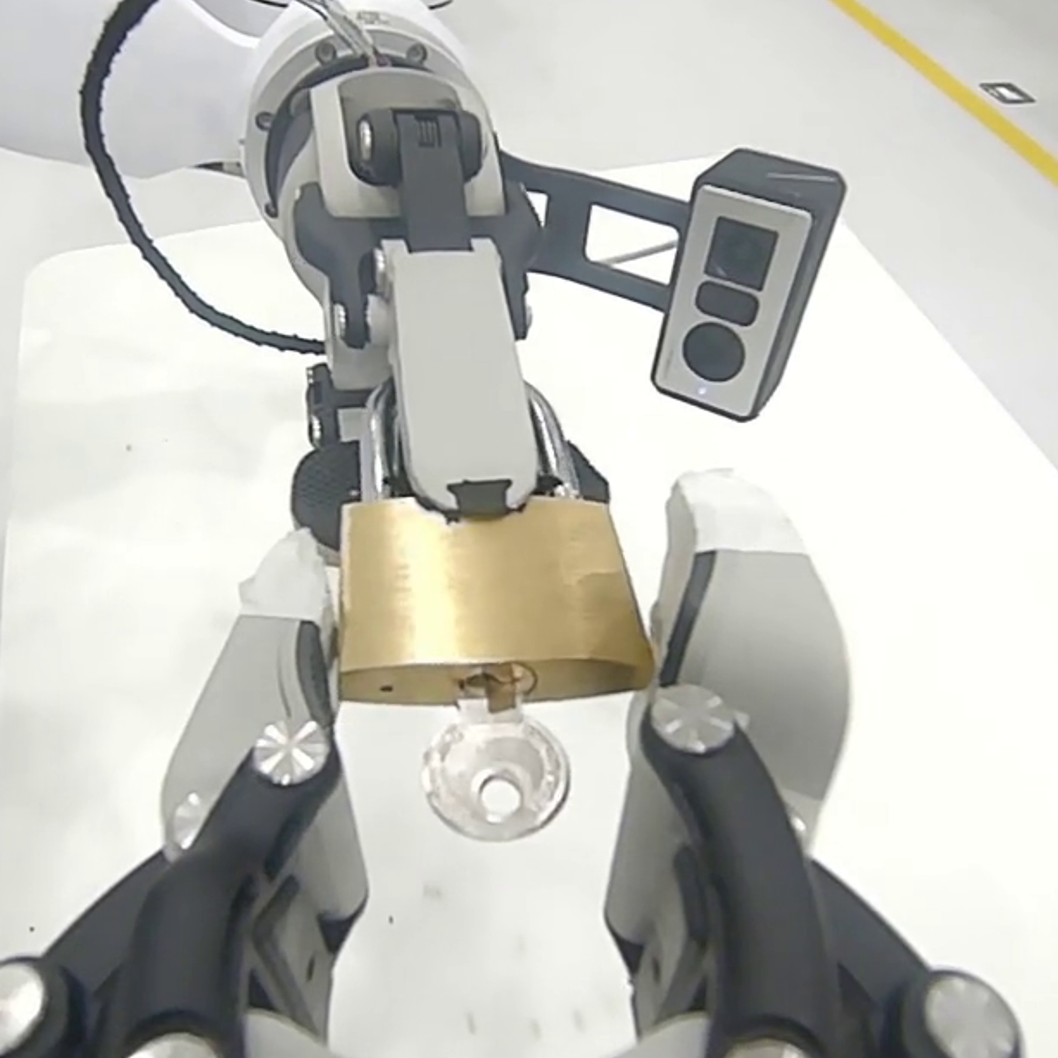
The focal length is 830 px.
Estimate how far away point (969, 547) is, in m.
0.45
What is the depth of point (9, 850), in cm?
35.7
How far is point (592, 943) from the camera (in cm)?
32.6
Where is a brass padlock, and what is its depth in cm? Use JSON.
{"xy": [484, 611], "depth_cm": 12.3}
